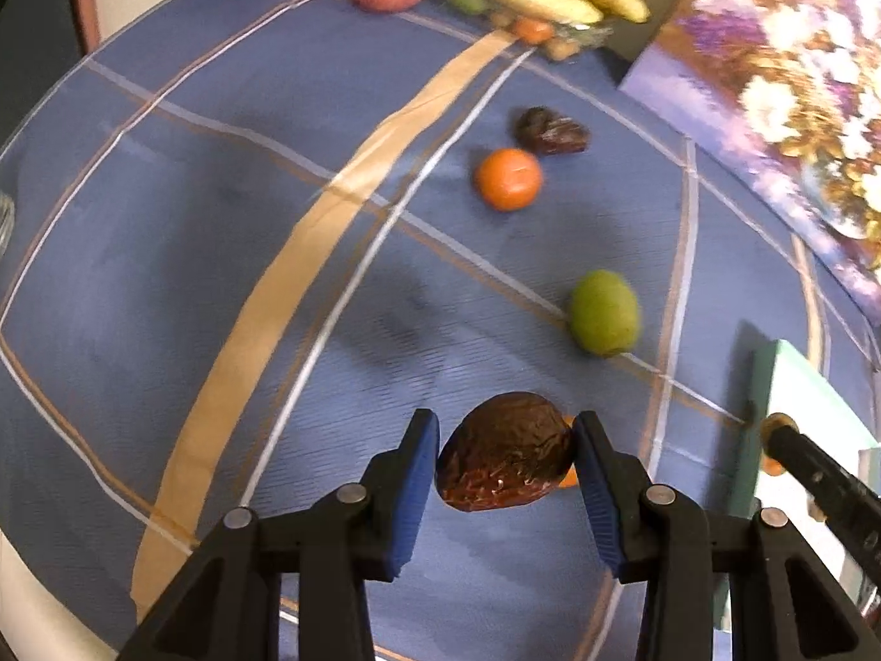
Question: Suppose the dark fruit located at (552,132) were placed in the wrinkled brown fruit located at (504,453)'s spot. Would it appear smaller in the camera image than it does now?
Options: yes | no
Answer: no

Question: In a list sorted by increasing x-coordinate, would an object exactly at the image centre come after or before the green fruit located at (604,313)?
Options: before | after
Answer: before

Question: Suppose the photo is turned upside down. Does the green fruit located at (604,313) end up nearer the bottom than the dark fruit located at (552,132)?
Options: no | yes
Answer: no

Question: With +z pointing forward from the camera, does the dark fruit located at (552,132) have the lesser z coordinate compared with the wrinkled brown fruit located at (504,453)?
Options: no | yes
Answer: no

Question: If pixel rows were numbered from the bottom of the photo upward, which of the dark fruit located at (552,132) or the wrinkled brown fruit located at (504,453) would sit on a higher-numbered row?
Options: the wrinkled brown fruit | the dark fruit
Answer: the dark fruit

